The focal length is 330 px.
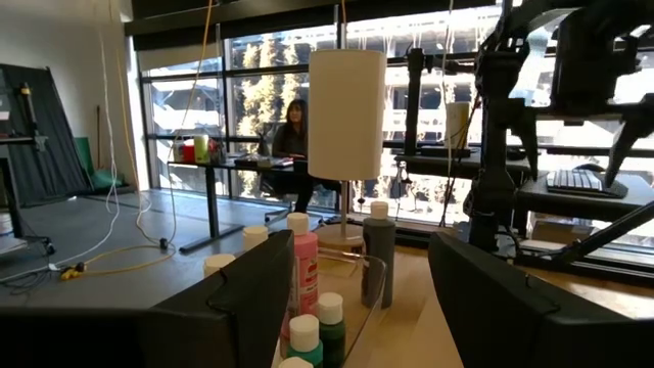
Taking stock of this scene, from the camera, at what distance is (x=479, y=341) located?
76 mm

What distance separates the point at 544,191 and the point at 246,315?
3.779 ft

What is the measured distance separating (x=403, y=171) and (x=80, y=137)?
4535mm

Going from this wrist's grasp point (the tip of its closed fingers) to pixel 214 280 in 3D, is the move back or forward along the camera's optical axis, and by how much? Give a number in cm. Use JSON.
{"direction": "back", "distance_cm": 3.9}

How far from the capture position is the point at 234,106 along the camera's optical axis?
3962 mm

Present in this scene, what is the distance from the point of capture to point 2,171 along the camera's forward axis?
2.502 meters

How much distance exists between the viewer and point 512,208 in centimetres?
64.4

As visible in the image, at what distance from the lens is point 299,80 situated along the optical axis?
3.575m

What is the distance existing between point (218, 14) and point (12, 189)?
2.569m

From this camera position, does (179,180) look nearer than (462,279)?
No

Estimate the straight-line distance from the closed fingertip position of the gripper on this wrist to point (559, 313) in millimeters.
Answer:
60

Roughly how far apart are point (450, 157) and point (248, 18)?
10.860 ft

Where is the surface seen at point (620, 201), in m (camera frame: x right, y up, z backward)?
(0.790, -0.040, -0.890)

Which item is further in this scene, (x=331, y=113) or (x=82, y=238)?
(x=82, y=238)

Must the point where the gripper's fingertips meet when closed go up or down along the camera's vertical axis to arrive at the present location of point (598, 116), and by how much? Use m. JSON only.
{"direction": "up", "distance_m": 0.100}

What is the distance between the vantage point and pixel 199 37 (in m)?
3.942

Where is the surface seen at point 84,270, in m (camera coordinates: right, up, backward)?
(-1.810, -0.611, -2.410)

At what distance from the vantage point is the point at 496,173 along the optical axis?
2.094ft

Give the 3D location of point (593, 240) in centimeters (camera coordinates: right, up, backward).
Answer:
(49.2, -10.0, -61.3)

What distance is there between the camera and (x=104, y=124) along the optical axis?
432.7 cm

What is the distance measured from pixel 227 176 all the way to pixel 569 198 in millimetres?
3833

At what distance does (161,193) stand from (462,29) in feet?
13.737

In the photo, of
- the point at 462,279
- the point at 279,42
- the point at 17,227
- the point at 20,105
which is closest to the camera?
the point at 462,279

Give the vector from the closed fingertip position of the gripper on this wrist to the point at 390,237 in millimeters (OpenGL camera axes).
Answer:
(80, -55, -381)

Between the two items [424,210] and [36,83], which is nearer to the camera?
[424,210]

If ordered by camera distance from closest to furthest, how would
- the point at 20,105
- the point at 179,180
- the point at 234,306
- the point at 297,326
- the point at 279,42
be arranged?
the point at 234,306
the point at 297,326
the point at 20,105
the point at 279,42
the point at 179,180

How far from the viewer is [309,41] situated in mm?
3461
